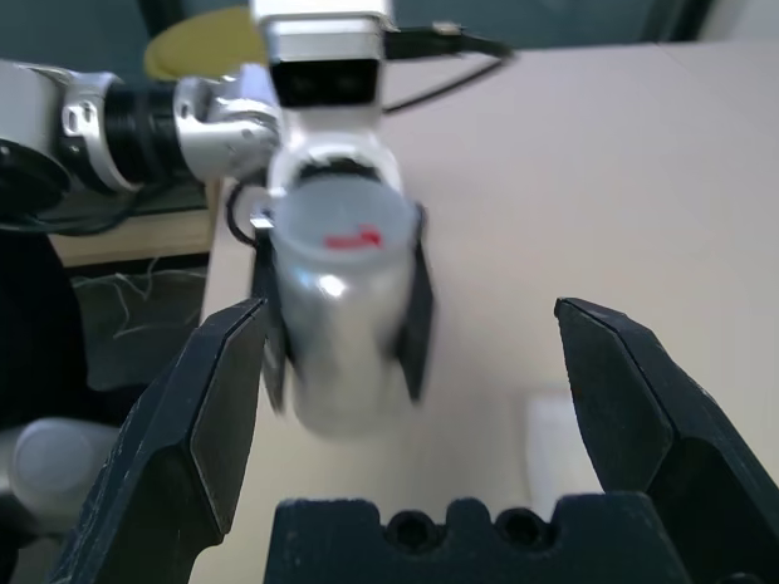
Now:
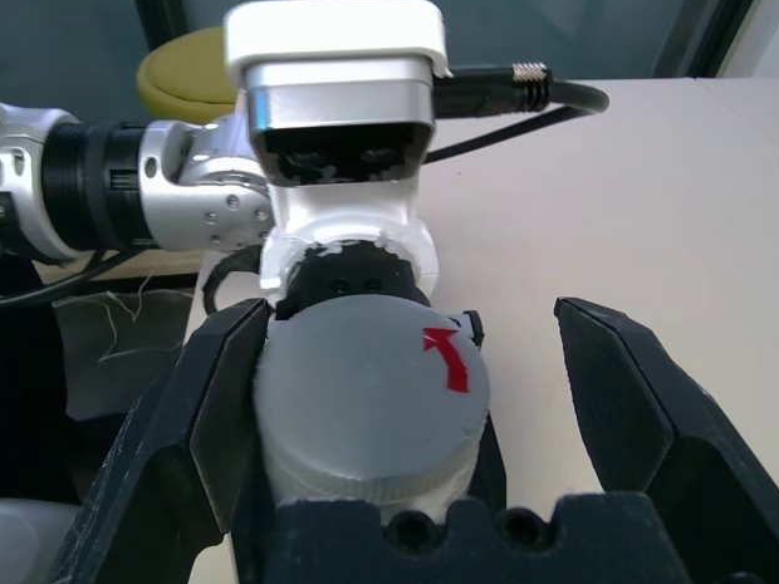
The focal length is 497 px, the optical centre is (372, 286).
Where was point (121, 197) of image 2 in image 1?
[163, 136]
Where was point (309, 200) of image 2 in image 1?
[305, 124]
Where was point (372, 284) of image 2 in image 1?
hidden
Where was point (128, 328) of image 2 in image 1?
[140, 307]
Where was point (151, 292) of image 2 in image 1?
[160, 272]
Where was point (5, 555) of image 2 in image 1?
[65, 460]
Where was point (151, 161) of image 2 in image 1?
[184, 106]
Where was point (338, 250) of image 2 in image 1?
[328, 165]
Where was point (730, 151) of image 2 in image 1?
[683, 105]
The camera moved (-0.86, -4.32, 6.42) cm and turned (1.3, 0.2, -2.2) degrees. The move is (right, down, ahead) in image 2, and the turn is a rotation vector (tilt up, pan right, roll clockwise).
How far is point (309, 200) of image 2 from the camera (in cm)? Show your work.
Match in image 1: (305, 124)
Lens distortion: small
With the camera's turn undone = (305, 124) rotated by (-1.3, -0.2, 2.2) degrees = (310, 134)
Parallax in y = 134 - 200 = -66 px
Pixels from centre = 134 - 286 = -152 px
Depth = (focal length × move down - pixels from centre × move ahead) / parallax = (497 × (-4.32) - (-152) × 6.42) / (-66) = (-2147.04 - (-975.84)) / (-66) = -1171.2 / (-66) = 17.7 cm
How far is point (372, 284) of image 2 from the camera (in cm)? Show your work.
Match in image 1: hidden, so can't triangulate
Depth by eye ≈ 15.8 cm
